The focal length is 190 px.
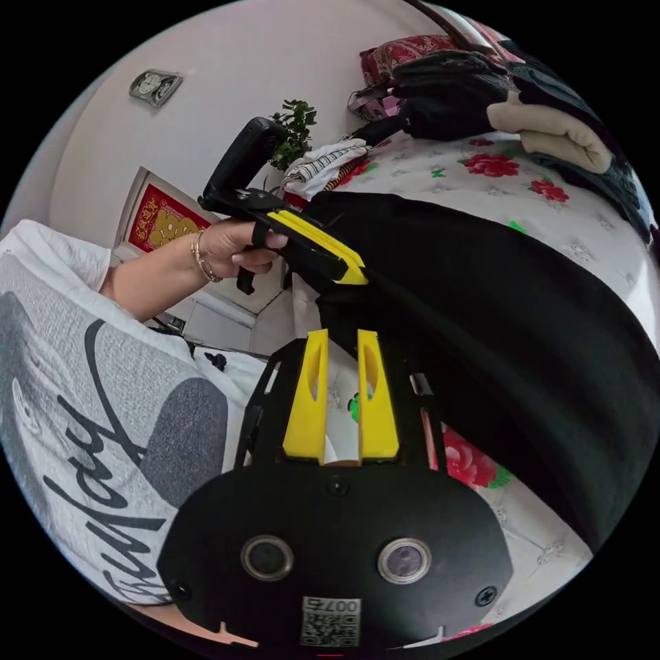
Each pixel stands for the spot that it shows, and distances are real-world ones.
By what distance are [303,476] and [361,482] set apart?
1.6cm

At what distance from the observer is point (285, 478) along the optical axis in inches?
1.78

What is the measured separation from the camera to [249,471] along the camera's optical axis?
4.6cm

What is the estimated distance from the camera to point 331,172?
0.621 metres

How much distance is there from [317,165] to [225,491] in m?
0.903

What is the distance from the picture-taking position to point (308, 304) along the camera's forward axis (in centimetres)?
43.3

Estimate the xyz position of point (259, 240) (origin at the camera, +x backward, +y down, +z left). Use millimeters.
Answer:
(-153, -85, 64)

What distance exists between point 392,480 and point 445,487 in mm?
16

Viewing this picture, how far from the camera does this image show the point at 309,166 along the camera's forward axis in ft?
1.910

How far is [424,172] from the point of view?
0.380 m

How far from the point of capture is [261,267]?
0.198m

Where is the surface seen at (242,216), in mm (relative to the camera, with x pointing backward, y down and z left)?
(-150, -112, 84)

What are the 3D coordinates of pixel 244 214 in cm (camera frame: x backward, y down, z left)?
(-14.7, -11.2, 8.0)

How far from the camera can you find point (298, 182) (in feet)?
2.134

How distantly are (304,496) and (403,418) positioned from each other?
46mm

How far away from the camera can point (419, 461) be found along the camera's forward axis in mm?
53
